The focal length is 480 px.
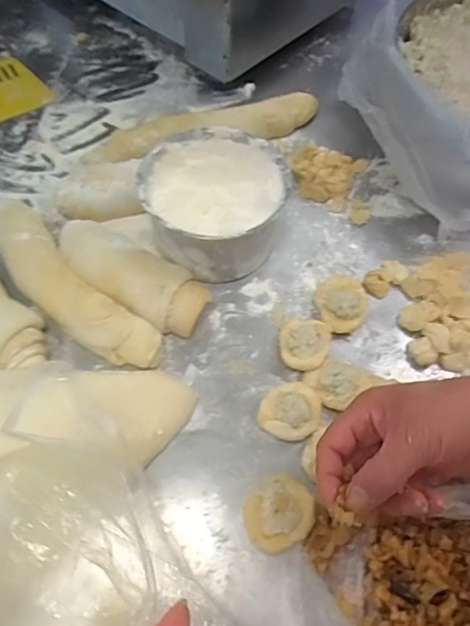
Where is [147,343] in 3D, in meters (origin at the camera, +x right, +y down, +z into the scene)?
(-0.084, 0.029, 0.463)

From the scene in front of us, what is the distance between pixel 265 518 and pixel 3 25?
84.8cm

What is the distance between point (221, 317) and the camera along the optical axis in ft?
1.688

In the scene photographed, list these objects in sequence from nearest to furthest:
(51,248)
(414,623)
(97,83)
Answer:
(414,623), (51,248), (97,83)

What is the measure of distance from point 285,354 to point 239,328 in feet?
0.196

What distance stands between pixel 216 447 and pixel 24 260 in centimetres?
27.2

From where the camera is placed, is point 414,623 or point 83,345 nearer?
point 414,623

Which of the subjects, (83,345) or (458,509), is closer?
(458,509)

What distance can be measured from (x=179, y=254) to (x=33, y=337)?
0.165 m

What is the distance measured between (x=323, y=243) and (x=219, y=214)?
134 millimetres

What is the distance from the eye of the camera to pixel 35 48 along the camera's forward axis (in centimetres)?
75.6

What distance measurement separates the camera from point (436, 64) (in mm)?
639

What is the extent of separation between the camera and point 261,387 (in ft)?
1.569

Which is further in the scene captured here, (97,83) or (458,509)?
(97,83)

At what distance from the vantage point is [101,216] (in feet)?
1.828

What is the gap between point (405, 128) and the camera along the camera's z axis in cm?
56.2

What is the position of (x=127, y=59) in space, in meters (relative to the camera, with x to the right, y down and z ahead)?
(-0.167, -0.393, 0.748)

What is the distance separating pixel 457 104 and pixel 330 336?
14.04 inches

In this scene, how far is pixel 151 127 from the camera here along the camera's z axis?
0.619m

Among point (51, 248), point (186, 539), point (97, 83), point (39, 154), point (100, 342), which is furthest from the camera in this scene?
point (97, 83)

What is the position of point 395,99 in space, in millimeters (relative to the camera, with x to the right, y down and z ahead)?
(187, -248, 561)

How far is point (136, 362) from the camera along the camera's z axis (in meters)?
0.474

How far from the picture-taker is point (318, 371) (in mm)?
469
